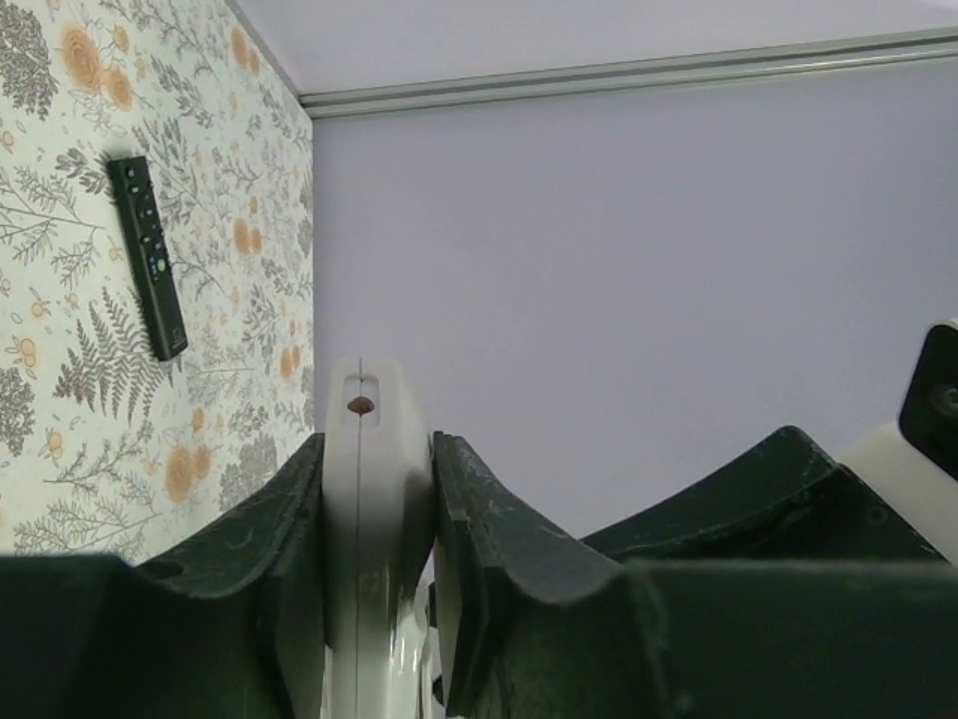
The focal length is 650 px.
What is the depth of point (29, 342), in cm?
37.2
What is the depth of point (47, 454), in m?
0.384
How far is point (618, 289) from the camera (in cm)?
86.5
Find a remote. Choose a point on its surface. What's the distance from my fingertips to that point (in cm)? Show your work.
Where the fingertips would meet: pixel (391, 447), depth ≈ 14.9 cm
Remote: pixel (126, 171), depth ≈ 45.2 cm
Forward = object depth - fingertip depth = 45.2 - 14.9 = 30.3 cm
Right of the fingertips ≈ -19.2 cm
Down from the fingertips ≈ -15.6 cm
Total distance = sqrt(forward^2 + right^2 + down^2) = sqrt(30.3^2 + (-19.2)^2 + (-15.6)^2) = 39.1 cm
